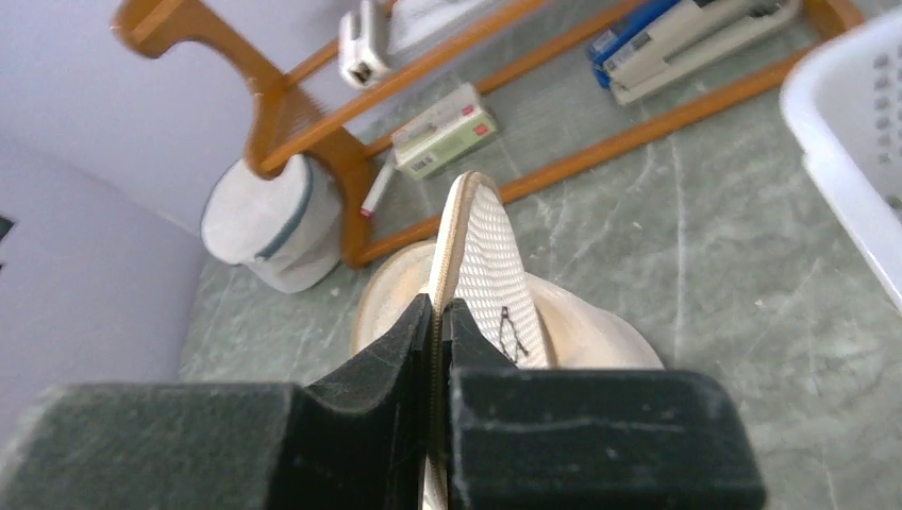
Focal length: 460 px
- Stitching this image onto the right end of a panorama, would the white basket located at (840, 98) sit nearer the stitch line than the far edge?
- no
- If this image were projected onto a see-through screen, is the white basket located at (840, 98) on the right or left for viewers on the projector's side?
- right
- Answer true or false: in the wrist camera view, the gripper is to the right of the stapler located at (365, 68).
- true
- As seen from the camera, a string stretched from the stapler to the gripper would run in which direction, left or right?
- right
